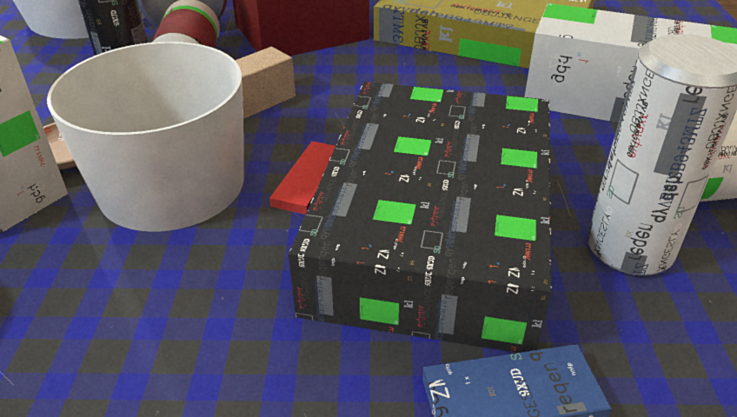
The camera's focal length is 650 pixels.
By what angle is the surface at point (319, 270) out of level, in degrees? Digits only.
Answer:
90
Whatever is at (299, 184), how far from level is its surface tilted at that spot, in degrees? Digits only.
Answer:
0
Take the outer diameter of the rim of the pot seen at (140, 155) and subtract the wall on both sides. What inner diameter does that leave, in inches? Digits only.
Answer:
5
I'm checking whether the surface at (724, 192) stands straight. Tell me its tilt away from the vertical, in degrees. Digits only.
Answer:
22
